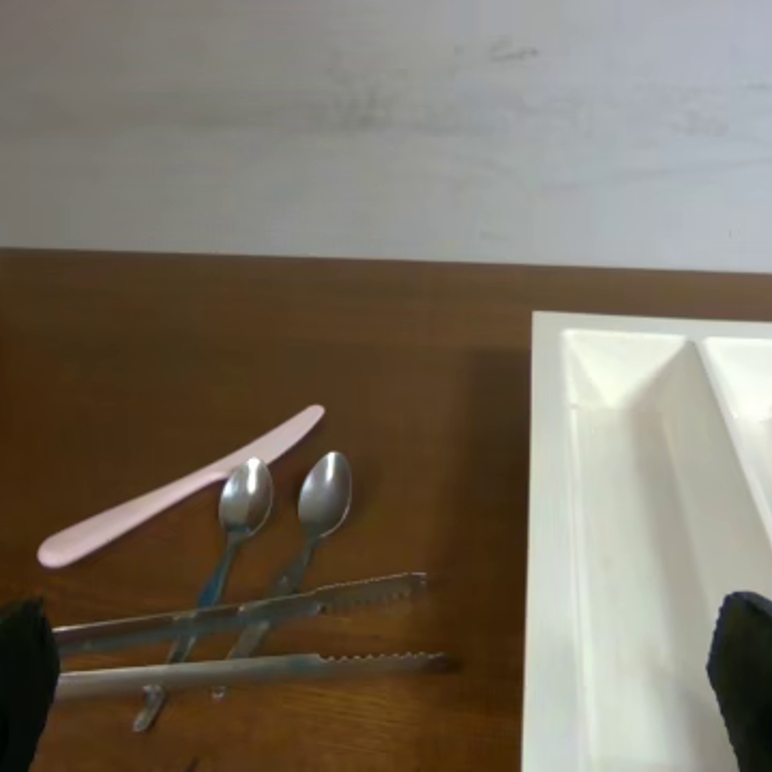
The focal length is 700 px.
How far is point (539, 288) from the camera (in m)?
0.568
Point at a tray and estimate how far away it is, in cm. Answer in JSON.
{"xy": [740, 470], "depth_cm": 30.4}
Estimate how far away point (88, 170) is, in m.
0.635
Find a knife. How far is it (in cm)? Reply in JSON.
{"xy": [73, 543], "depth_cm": 34.5}
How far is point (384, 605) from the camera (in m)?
0.307
